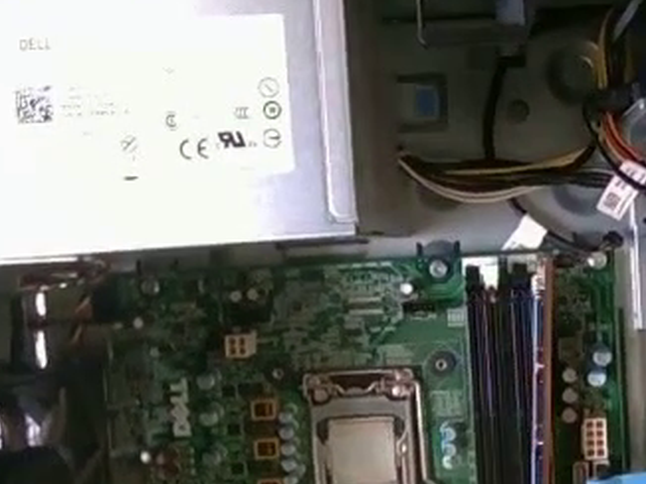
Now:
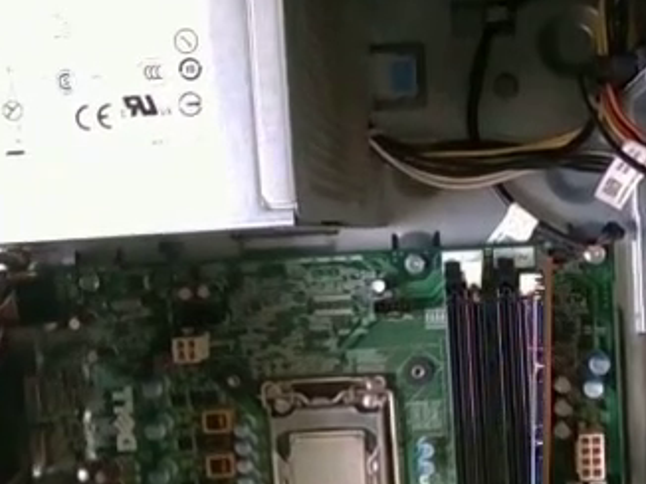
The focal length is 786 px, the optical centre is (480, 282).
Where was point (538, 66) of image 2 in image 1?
[546, 94]
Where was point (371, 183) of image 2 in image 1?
[401, 197]
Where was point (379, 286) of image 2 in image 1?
[407, 289]
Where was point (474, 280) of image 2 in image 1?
[491, 283]
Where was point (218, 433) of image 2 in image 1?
[265, 419]
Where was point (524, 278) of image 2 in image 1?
[533, 282]
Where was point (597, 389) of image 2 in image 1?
[600, 379]
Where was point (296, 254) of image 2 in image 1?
[332, 261]
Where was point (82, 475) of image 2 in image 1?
[144, 457]
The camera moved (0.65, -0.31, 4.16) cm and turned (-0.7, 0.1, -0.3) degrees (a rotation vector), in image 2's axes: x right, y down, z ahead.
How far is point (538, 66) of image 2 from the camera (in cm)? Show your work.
Match in image 1: (546, 94)
Lens distortion: small
Without the rotation = (546, 94) rotated by (0.7, -0.1, 0.3) degrees = (546, 84)
Shift in y = 84 - 66 = 18 px
Pixels from centre = 84 - 282 = -198 px
Depth = (focal length * move down - pixels from centre * move ahead) / shift = (786 * (-0.31) - (-198) * 4.16) / 18 = (-243.66 - (-823.68)) / 18 = 580.02 / 18 = 32.2 cm
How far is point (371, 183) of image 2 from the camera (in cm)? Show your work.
Match in image 1: (401, 197)
Lens distortion: small
Without the rotation = (401, 197) rotated by (0.7, -0.1, 0.3) degrees = (400, 187)
Shift in x = 400 - 371 = 29 px
Pixels from centre = 400 - 480 = -80 px
Depth = (focal length * move right - pixels from centre * move ahead) / shift = (786 * 0.65 - (-80) * 4.16) / 29 = (510.9 - (-332.8)) / 29 = 843.7 / 29 = 29.1 cm
